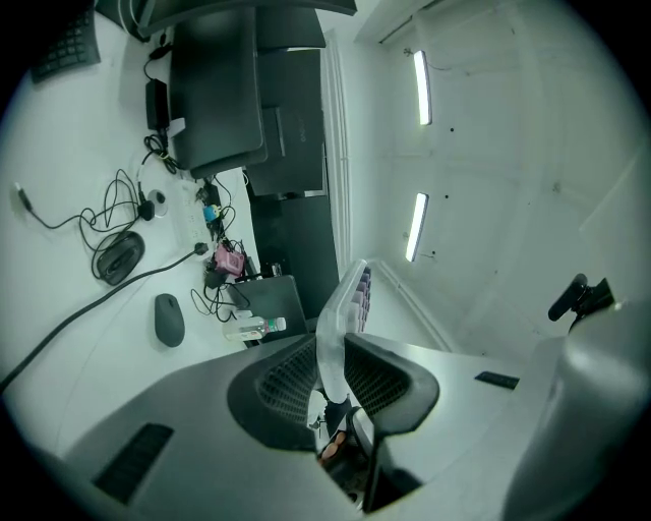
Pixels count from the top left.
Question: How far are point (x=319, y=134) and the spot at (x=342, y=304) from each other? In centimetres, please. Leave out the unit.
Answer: 59.4

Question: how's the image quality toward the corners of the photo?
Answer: dark, with fisheye distortion

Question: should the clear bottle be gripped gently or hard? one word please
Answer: gently

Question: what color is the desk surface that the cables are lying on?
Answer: the desk surface is white.

